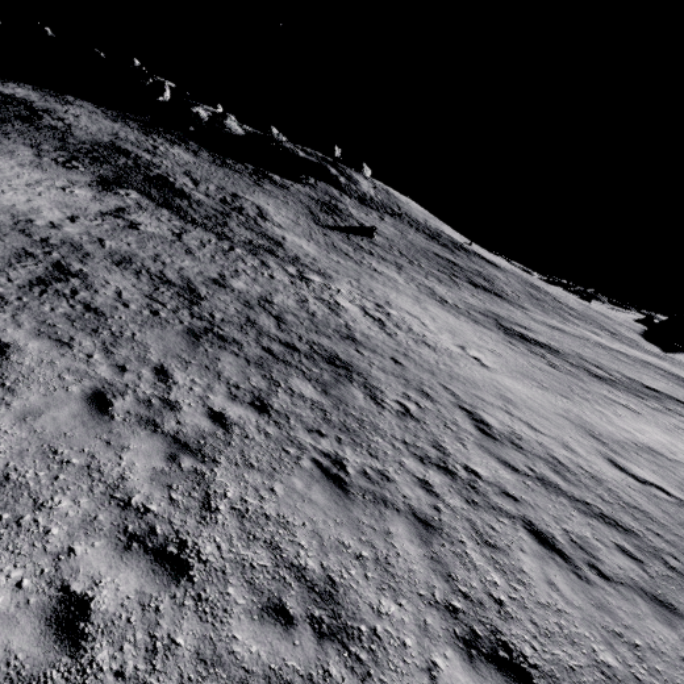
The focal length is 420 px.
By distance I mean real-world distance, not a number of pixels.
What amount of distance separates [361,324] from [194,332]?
26.5 ft

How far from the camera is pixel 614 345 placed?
145 ft

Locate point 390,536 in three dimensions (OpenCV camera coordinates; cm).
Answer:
(72, 292, 621)

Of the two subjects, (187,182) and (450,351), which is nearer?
(450,351)

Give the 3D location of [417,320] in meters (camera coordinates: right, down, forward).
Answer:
(3.95, -1.11, 22.26)

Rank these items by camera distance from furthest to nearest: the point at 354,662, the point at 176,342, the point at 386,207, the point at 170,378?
the point at 386,207, the point at 176,342, the point at 170,378, the point at 354,662

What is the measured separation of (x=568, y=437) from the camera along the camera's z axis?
1344cm

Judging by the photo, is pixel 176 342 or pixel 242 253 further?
pixel 242 253

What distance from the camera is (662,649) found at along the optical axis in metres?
5.92

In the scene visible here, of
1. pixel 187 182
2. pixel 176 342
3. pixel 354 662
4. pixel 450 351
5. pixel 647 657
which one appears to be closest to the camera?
pixel 354 662

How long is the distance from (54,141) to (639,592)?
125 ft

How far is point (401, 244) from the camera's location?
47.2m

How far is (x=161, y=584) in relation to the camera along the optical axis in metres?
4.30

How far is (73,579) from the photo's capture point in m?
4.04

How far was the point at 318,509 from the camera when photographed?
6.23 m

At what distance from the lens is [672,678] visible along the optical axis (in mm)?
5472

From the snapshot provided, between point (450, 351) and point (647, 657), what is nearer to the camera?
point (647, 657)

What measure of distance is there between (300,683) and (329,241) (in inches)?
1305

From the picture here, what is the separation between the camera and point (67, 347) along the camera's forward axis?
325 inches

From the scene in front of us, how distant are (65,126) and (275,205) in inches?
687

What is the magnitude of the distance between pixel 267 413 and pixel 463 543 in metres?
4.28

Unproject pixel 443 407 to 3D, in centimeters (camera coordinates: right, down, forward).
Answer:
(292, 188, 1208)

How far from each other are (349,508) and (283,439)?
6.19ft
